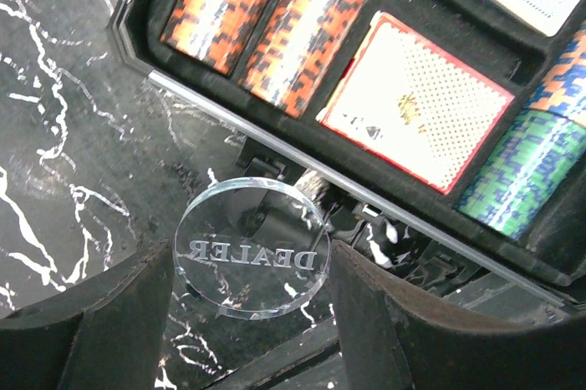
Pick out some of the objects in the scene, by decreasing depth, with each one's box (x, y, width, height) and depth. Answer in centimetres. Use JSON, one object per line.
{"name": "red playing card deck", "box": [318, 13, 195, 181], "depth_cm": 20.0}
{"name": "orange poker chip", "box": [161, 0, 106, 74], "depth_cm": 17.2}

